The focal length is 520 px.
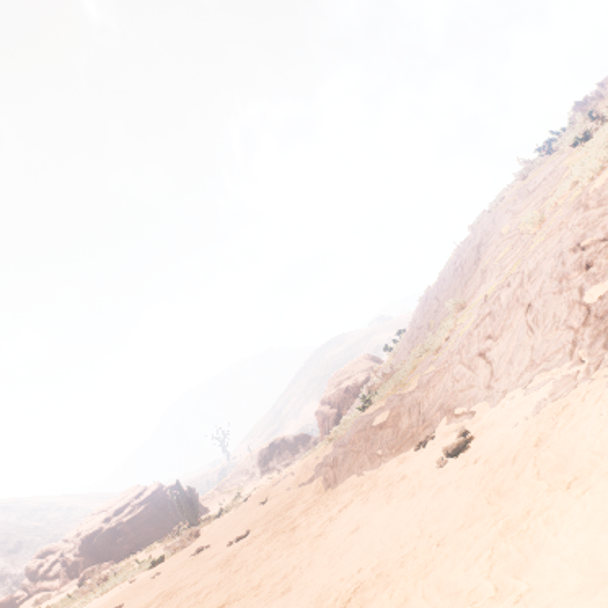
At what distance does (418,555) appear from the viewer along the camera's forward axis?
436cm

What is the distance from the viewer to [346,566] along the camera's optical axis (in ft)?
17.1

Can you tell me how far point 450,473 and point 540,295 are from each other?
10.2ft

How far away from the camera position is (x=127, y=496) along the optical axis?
43972mm

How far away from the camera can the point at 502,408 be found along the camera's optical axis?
22.5ft

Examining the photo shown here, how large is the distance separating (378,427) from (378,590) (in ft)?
23.1

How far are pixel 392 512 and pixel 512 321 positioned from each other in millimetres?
3693

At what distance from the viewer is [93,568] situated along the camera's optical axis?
35.9 meters

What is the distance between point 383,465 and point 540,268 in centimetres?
453

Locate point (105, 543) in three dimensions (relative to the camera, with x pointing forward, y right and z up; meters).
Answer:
(38.28, -14.98, -18.30)

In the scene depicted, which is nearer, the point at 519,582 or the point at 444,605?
the point at 519,582

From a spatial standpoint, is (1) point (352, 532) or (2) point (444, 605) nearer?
(2) point (444, 605)

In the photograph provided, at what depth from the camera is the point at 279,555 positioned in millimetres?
7693

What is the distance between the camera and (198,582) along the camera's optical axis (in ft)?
29.7

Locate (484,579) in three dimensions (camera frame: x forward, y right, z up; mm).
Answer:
(3173, 1173, -1795)

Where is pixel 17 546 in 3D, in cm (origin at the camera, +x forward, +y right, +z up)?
(6904, -3880, -3328)

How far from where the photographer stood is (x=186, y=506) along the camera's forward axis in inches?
1168

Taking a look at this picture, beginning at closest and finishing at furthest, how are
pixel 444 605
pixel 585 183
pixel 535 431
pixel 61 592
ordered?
pixel 444 605
pixel 535 431
pixel 585 183
pixel 61 592

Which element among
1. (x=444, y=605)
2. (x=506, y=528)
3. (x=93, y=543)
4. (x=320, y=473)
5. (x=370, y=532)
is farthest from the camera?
(x=93, y=543)

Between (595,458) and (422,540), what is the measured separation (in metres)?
1.69

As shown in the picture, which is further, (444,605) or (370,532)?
(370,532)

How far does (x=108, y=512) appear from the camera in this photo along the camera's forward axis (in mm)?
41964

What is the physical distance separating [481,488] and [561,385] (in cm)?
163
